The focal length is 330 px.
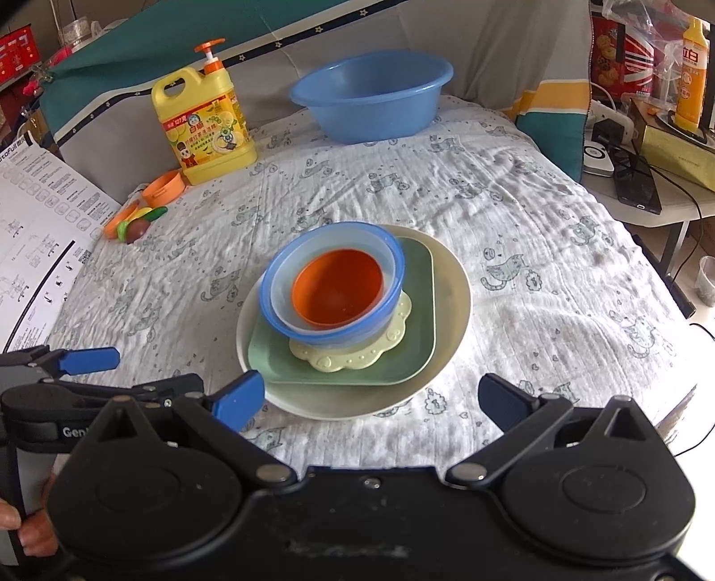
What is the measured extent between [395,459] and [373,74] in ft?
2.154

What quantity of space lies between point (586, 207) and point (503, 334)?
0.204 metres

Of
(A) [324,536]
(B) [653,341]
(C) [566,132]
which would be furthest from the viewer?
(C) [566,132]

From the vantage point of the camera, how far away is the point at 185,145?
493mm

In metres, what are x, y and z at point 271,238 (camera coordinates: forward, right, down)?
(0.375, -0.116, -0.066)

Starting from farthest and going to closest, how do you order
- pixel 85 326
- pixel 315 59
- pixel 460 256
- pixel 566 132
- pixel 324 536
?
pixel 315 59, pixel 566 132, pixel 85 326, pixel 460 256, pixel 324 536

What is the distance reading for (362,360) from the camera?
0.741 feet

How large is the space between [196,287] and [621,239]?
18.31 inches

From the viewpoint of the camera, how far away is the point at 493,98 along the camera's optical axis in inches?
22.22

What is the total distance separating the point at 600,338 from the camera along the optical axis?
0.201 m

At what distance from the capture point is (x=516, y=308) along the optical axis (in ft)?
0.781

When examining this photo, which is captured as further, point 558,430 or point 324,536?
point 558,430

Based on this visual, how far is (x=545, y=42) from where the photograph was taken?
0.414 meters

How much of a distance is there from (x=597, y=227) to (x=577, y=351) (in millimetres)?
164

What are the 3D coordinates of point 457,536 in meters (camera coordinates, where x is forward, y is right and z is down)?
(0.040, 0.014, 0.038)

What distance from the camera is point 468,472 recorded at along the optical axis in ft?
0.181

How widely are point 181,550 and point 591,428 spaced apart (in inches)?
3.45

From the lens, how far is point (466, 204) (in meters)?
0.334

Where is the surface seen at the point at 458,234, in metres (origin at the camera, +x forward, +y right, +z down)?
(0.307, 0.084, -0.058)

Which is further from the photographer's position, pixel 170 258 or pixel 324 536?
pixel 170 258

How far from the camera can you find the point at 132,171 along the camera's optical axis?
2.153ft

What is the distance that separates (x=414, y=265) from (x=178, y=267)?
30.6 centimetres

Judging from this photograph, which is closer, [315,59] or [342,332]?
[342,332]
